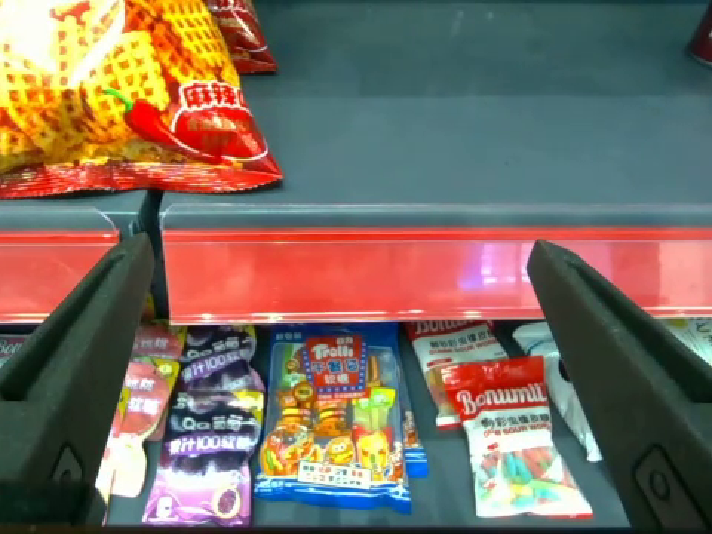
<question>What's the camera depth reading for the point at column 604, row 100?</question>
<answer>12.6 inches</answer>
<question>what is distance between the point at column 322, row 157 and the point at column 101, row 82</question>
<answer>4.5 inches</answer>
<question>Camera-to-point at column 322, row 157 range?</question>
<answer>10.4 inches</answer>
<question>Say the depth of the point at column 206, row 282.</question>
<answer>9.9 inches</answer>
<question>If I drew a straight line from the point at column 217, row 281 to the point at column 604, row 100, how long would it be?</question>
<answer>10.4 inches</answer>
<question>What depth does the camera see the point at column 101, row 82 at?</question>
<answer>8.5 inches</answer>
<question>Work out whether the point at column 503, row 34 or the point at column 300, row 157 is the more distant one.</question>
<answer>the point at column 503, row 34</answer>
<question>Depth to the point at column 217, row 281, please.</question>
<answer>9.9 inches</answer>
